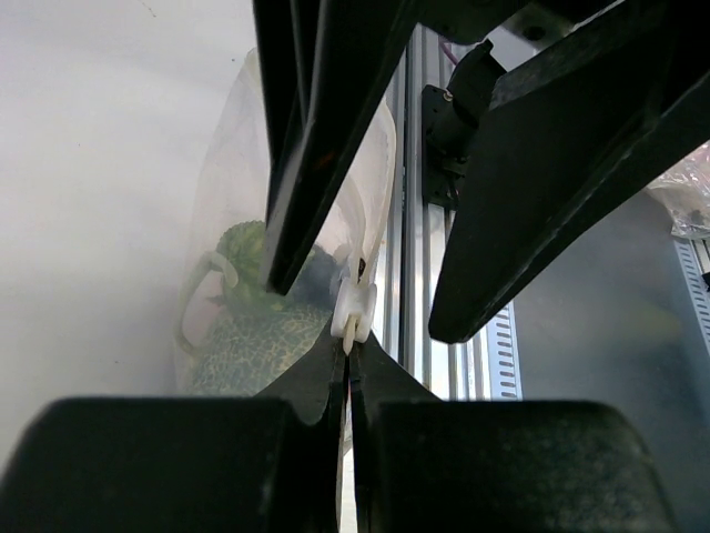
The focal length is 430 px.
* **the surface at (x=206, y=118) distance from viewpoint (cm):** 46
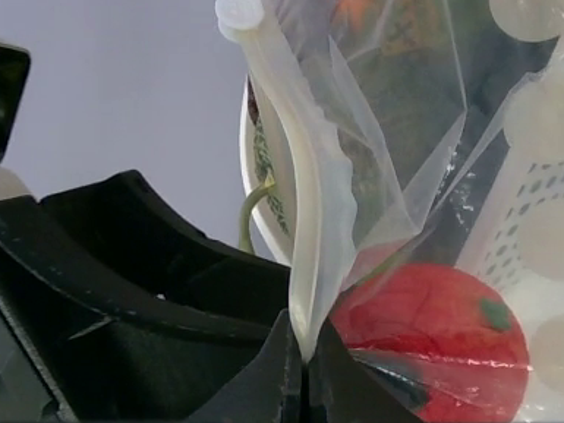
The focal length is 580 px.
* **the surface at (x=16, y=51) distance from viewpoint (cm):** 19
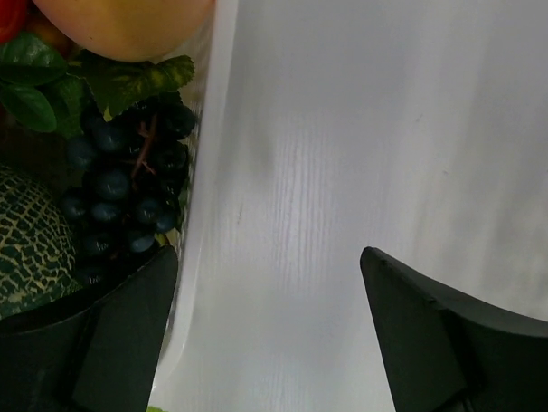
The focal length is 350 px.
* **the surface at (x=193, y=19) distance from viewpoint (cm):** 15
